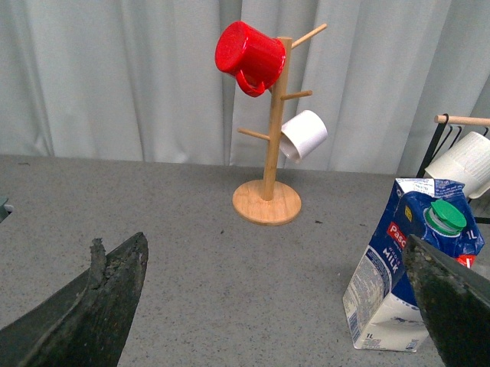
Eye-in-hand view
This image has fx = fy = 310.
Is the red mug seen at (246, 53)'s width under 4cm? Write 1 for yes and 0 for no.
0
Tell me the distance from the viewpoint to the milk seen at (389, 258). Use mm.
316mm
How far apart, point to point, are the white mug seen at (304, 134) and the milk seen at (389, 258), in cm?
25cm
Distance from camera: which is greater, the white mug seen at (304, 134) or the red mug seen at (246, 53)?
the white mug
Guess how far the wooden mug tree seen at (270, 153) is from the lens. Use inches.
20in
